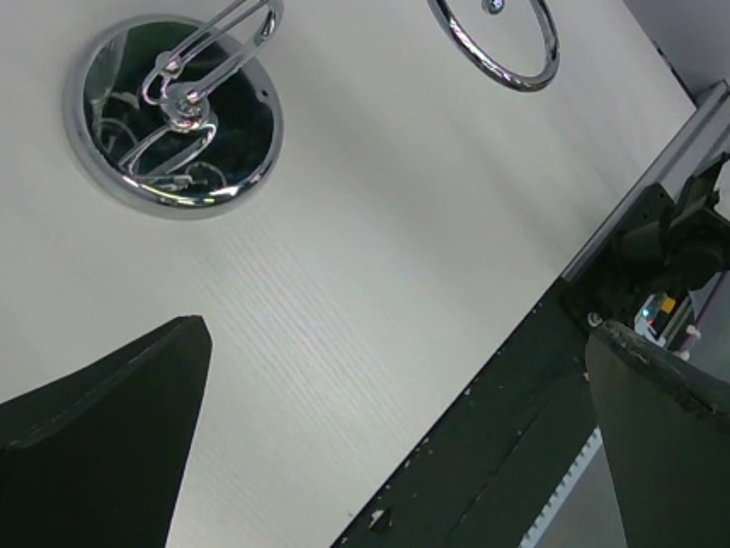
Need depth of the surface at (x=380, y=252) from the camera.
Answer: Maybe 52.2 cm.
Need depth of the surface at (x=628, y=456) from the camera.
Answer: Maybe 12.2 cm.
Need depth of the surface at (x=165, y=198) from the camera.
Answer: Maybe 44.2 cm.
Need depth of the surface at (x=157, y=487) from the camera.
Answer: Maybe 12.4 cm.
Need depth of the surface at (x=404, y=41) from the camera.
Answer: Maybe 57.8 cm.
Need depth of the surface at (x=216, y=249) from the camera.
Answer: Maybe 46.5 cm.
